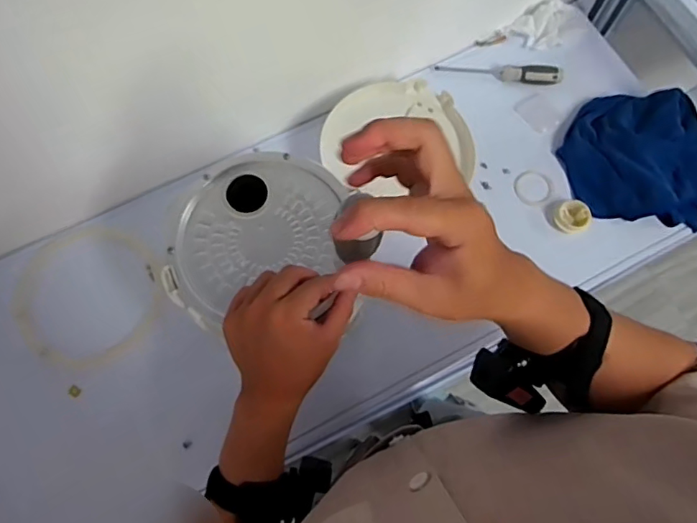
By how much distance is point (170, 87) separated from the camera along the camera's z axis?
2.430 feet

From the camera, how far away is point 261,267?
0.520 metres

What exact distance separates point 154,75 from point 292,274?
428 mm

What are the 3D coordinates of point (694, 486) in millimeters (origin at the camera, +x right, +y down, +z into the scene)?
(184, 119, 280)

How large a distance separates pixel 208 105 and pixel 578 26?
0.587m

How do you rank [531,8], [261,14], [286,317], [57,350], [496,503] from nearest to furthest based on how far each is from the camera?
[496,503]
[286,317]
[57,350]
[261,14]
[531,8]

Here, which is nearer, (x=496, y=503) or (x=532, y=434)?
(x=496, y=503)

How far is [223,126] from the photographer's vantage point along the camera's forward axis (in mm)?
784

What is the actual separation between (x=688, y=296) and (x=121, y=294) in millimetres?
1735

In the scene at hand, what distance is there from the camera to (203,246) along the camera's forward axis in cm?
52.3

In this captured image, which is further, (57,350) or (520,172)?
(520,172)

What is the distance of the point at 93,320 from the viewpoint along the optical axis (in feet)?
2.172

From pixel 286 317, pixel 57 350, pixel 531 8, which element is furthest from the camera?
pixel 531 8

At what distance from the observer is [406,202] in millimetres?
282

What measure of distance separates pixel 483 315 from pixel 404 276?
2.58 inches

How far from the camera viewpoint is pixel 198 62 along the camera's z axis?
74.4cm

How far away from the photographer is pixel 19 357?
812 mm

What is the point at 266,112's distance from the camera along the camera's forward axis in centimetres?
79.8

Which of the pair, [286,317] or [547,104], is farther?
[547,104]

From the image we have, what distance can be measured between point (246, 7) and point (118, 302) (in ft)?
1.448

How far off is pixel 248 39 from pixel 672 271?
1567mm

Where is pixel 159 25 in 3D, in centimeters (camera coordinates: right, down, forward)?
(-25.5, -31.7, 70.9)

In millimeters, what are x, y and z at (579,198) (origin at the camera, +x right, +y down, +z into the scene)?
(329, -90, 751)
